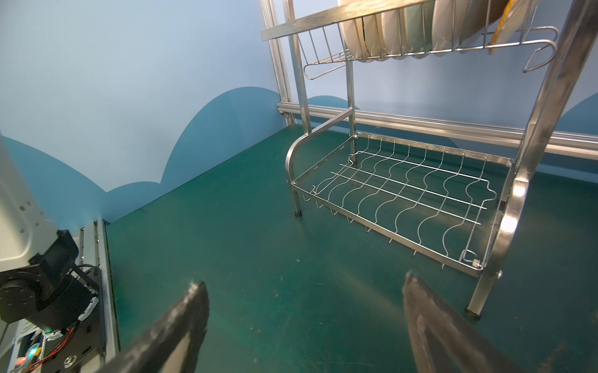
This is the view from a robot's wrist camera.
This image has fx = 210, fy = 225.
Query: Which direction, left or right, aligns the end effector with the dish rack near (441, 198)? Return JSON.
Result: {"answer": "right"}
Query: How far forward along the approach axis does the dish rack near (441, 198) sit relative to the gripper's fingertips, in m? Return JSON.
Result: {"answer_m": 0.302}
